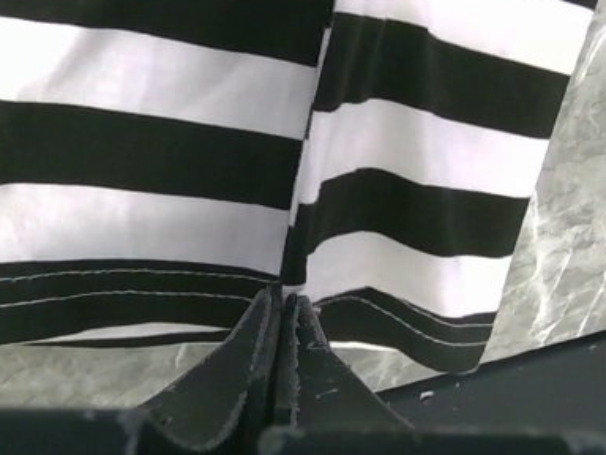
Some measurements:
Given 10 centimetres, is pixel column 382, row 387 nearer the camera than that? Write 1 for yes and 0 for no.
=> 0
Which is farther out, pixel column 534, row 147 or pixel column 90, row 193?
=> Pixel column 534, row 147.
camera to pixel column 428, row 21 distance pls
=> 16.4 centimetres, roughly.
